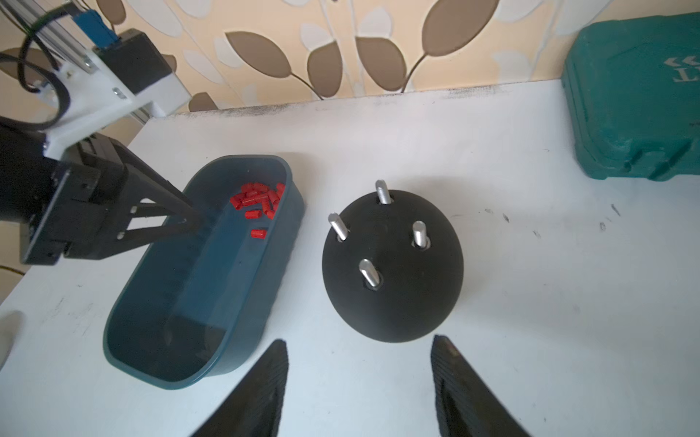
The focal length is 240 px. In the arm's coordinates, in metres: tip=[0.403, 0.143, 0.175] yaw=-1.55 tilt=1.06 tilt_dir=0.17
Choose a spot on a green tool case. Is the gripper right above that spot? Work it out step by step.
Green tool case: at (630, 78)
Spot straight below the gripper: (402, 373)
Gap right in the picture ≈ 0.261 m
Gap up in the picture ≈ 0.238 m
Picture right, in the arm's axes = (cos(yaw), sin(yaw)) = (cos(-1.55), sin(-1.55)) = (0.021, -1.000)
Picture up, in the arm's axes = (-sin(yaw), cos(yaw)) = (1.000, 0.021)
Move = gap right × picture right + gap up × picture up = 0.261 × (0.021, -1.000) + 0.238 × (1.000, 0.021) = (0.243, -0.256) m
Goal = tip + move = (0.403, 0.143) + (0.243, -0.256) = (0.646, -0.113) m
Distance to move = √(0.243² + (-0.256)²) = 0.353 m
Lined up (within 0.02 m)? 0.353 ≥ 0.02, so no
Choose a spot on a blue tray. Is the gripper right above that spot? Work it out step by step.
Blue tray: at (190, 311)
Spot straight below the gripper: (402, 373)
Gap right in the picture ≈ -0.268 m
Gap up in the picture ≈ 0.064 m
Picture right, in the arm's axes = (cos(yaw), sin(yaw)) = (cos(-1.55), sin(-1.55)) = (0.021, -1.000)
Picture up, in the arm's axes = (-sin(yaw), cos(yaw)) = (1.000, 0.021)
Move = gap right × picture right + gap up × picture up = -0.268 × (0.021, -1.000) + 0.064 × (1.000, 0.021) = (0.058, 0.269) m
Goal = tip + move = (0.403, 0.143) + (0.058, 0.269) = (0.461, 0.412) m
Distance to move = √(0.058² + 0.269²) = 0.275 m
Lined up (within 0.02 m)? 0.275 ≥ 0.02, so no
